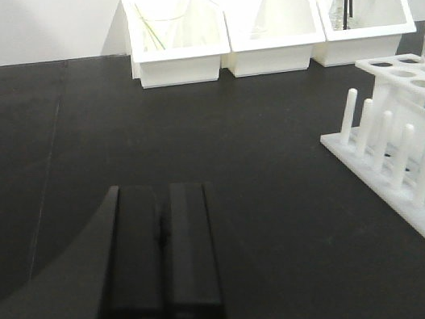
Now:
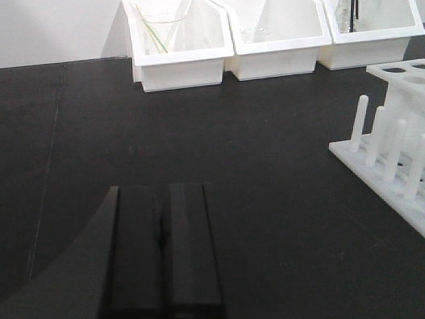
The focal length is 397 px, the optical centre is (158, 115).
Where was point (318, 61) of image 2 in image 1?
[312, 58]
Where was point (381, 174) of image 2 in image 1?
[370, 164]
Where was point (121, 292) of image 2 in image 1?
on the gripper
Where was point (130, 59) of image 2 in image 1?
[129, 56]
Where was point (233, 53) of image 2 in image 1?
[229, 50]
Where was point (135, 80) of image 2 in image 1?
[134, 76]
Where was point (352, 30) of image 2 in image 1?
[345, 27]
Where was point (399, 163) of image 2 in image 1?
[386, 154]
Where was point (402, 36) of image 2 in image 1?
[394, 33]
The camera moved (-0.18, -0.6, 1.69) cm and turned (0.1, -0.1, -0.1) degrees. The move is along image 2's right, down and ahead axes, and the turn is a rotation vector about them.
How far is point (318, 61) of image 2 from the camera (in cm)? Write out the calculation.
Match in image 1: (312, 58)
Lens distortion: small
Without the rotation = (312, 58) rotated by (-0.1, 0.1, 0.1) degrees = (313, 59)
Parallax in x = 313 − 318 = -5 px, too small to triangulate
Depth by eye ≈ 71.3 cm
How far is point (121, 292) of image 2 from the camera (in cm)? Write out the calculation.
Match in image 1: it moves with the camera, so can't triangulate
Depth by eye ≈ 7.8 cm
